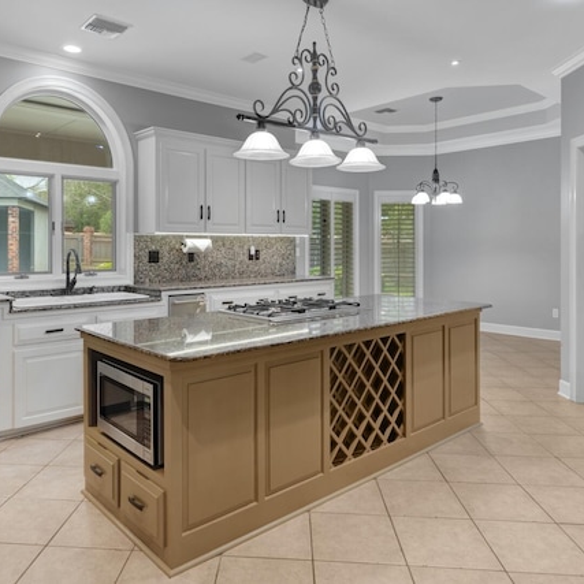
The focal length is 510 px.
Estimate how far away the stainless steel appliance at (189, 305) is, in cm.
444.5
